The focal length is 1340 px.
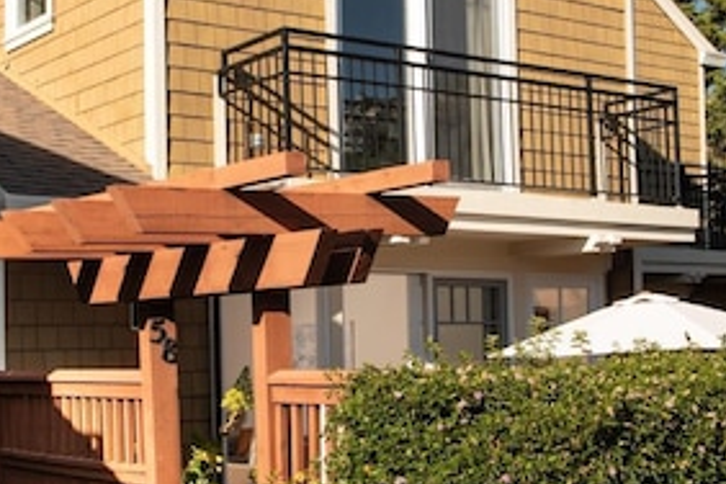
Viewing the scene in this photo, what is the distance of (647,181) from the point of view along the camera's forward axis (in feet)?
49.3

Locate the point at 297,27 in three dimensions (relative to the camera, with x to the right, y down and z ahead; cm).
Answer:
(-58, -188, 1166)

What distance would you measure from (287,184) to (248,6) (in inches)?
67.4

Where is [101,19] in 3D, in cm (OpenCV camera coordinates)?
(-222, -189, 1127)

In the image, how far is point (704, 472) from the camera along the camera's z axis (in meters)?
6.22

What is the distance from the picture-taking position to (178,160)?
35.2 feet

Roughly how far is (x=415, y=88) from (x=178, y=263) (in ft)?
15.6

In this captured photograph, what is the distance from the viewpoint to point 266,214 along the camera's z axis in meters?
7.07

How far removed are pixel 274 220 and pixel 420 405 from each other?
166cm

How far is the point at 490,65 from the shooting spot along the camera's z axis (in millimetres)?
12917

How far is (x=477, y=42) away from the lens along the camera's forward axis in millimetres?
13021

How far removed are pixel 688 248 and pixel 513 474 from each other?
1036cm

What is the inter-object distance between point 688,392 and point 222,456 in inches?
194

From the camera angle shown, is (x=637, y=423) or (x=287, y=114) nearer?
(x=637, y=423)

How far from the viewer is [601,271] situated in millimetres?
14130

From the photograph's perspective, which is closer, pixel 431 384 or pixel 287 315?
pixel 431 384

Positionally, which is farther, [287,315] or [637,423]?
[287,315]

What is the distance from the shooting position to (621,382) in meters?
6.13

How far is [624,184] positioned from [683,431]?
301 inches

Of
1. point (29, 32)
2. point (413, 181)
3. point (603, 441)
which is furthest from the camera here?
point (29, 32)

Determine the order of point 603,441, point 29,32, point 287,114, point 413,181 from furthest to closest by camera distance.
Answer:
1. point 29,32
2. point 287,114
3. point 413,181
4. point 603,441

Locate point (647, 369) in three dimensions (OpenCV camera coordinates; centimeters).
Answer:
(141, 63, 671)

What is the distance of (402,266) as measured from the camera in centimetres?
1224
